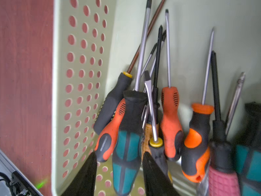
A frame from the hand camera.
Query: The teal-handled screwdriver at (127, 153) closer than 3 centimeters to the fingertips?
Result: yep
